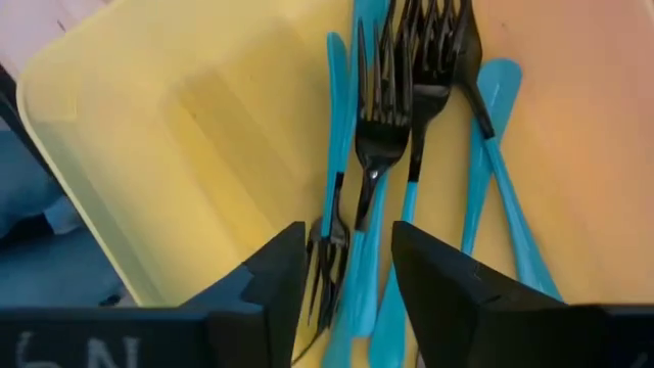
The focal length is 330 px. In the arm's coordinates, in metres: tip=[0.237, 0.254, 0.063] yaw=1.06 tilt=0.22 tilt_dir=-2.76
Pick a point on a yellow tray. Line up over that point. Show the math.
Yellow tray: pixel (152, 133)
Where the gripper would land: (367, 195)
Offset right in the image: about -0.115 m
Offset up in the image: about 0.029 m
Image right, in the arm's axes = (cos(yaw), sin(yaw)) = (cos(1.06), sin(1.06)) = (0.489, 0.872)
Image up, in the arm's axes = (-sin(yaw), cos(yaw)) = (-0.872, 0.489)
Move = offset right * image right + offset up * image up = -0.115 * (0.489, 0.872) + 0.029 * (-0.872, 0.489) = (-0.082, -0.086) m
New position = tip + move = (0.237, 0.254) + (-0.082, -0.086) = (0.155, 0.168) m
Length of the move = sqrt((-0.082)^2 + (-0.086)^2) = 0.119 m
Lined up already (within 0.02 m)? 0.119 >= 0.02, so no
